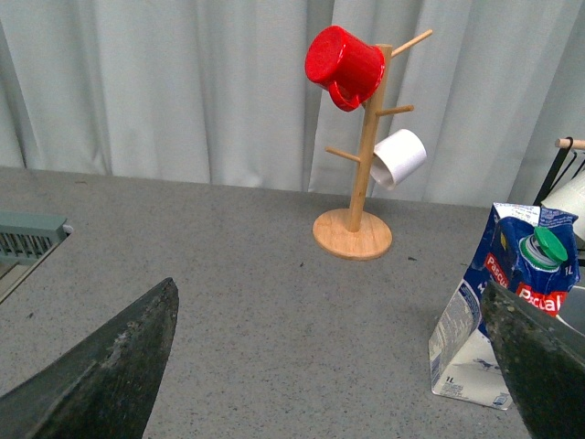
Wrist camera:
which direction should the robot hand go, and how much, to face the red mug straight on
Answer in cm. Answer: right 4.8cm / up 2.0cm
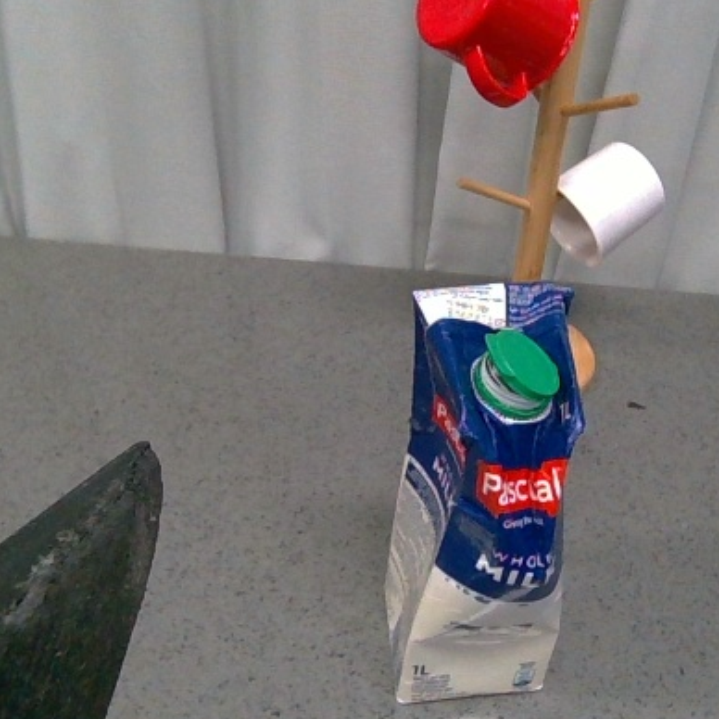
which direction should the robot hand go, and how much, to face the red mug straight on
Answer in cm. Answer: right 4.4cm / up 2.0cm
